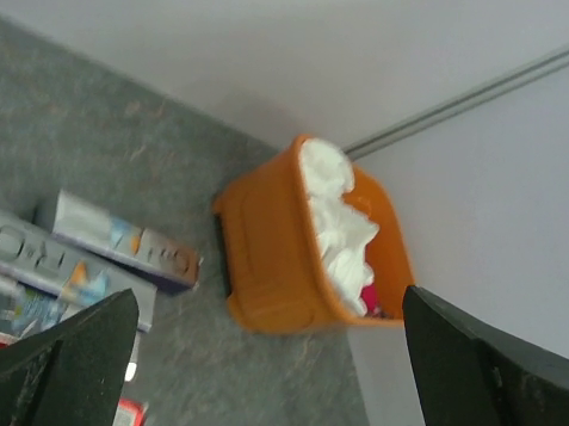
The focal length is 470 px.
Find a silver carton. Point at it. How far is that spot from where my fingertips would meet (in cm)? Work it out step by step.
Where the fingertips would meet: pixel (268, 298), depth: about 14.9 cm
Silver carton: pixel (167, 263), depth: about 53.4 cm
Forward = object depth - fingertip depth = 53.4 - 14.9 = 38.5 cm
Right of the fingertips: about -12.0 cm
Down from the fingertips: about 0.7 cm
Distance = sqrt(forward^2 + right^2 + down^2) = sqrt(38.5^2 + (-12.0)^2 + 0.7^2) = 40.3 cm
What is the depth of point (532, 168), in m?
0.845
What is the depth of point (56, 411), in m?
0.094
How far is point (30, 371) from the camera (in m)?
0.085
